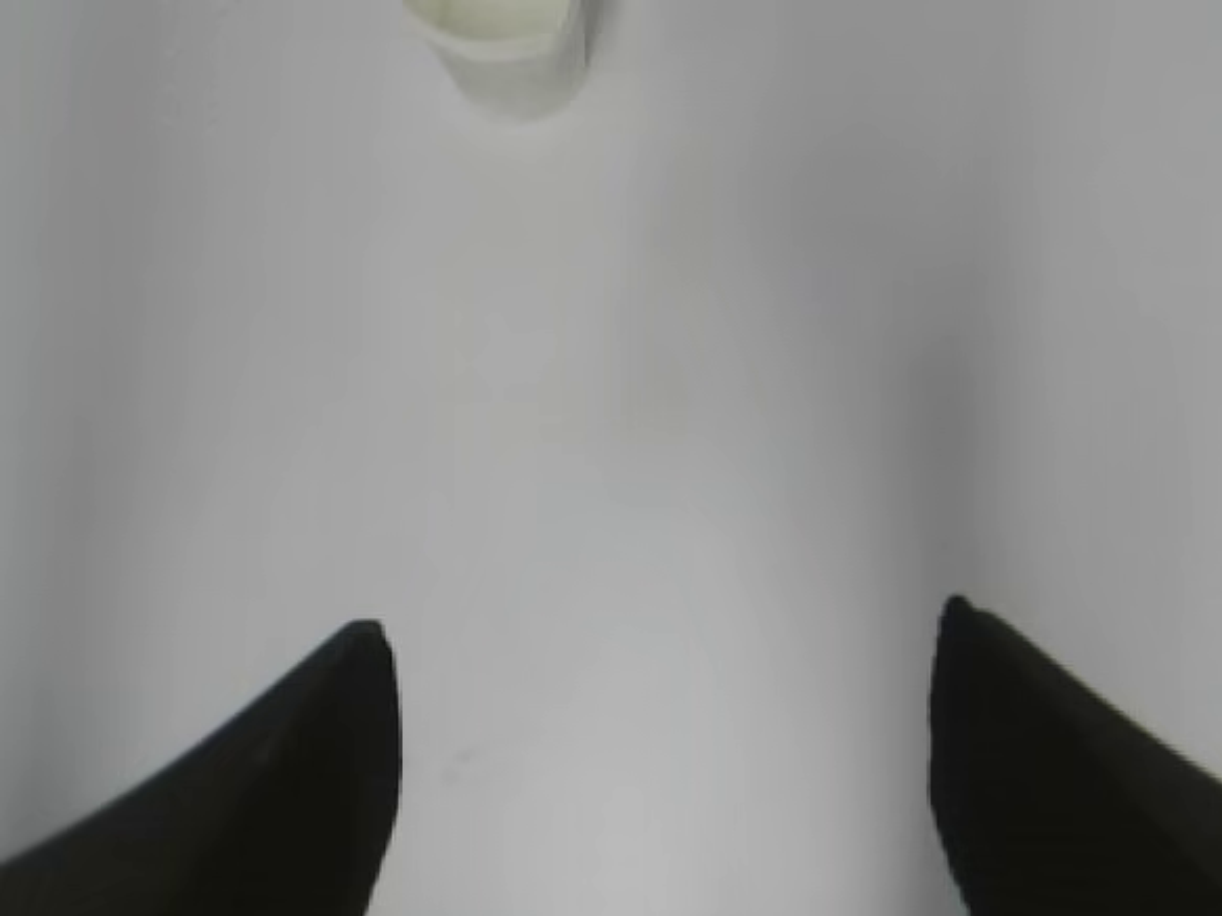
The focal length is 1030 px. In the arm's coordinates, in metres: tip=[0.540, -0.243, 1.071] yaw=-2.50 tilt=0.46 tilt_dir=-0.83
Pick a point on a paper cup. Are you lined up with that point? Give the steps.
Paper cup: at (504, 55)
Where the gripper would land: (687, 553)
Error right in the picture ≈ -0.063 m
Error up in the picture ≈ 0.179 m
Picture right, in the arm's axes = (cos(yaw), sin(yaw)) = (cos(-2.50), sin(-2.50)) = (-0.801, -0.598)
Picture up, in the arm's axes = (-sin(yaw), cos(yaw)) = (0.598, -0.801)
Move = error right × picture right + error up × picture up = -0.063 × (-0.801, -0.598) + 0.179 × (0.598, -0.801) = (0.158, -0.106) m
Goal = tip + move = (0.540, -0.243) + (0.158, -0.106) = (0.698, -0.349) m
Length of the move = √(0.158² + (-0.106)²) = 0.190 m
Lined up (within 0.02 m)? 0.190 ≥ 0.02, so no
